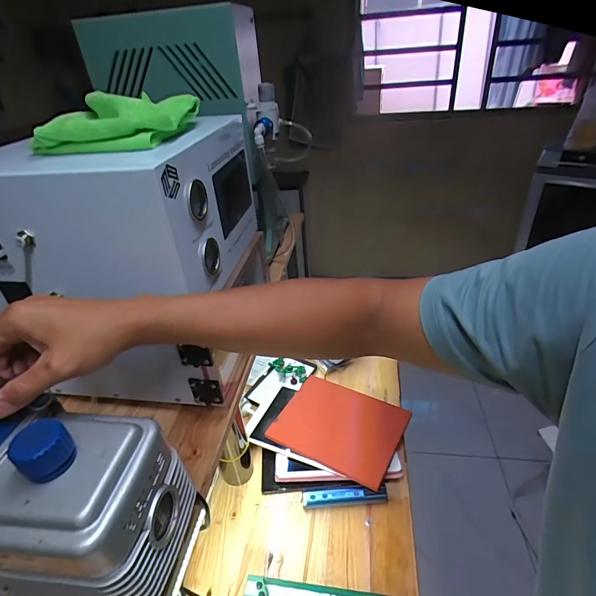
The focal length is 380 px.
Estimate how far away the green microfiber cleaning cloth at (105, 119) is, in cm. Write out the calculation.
Edge pixels: (35, 127), (195, 119)
Real span ~ 18.0 cm
Span in pixels = sqrt((195 - 35)**2 + (127 - 119)**2) = 160 px
Depth = focal length * real span / span in pixels = 380 * 18.0 / 160 = 42.8 cm
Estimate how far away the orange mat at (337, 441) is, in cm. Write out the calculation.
Edge pixels: (288, 401), (395, 452)
Real span ~ 24.8 cm
Span in pixels = sqrt((395 - 288)**2 + (452 - 401)**2) = 119 px
Depth = focal length * real span / span in pixels = 380 * 24.8 / 119 = 79.2 cm
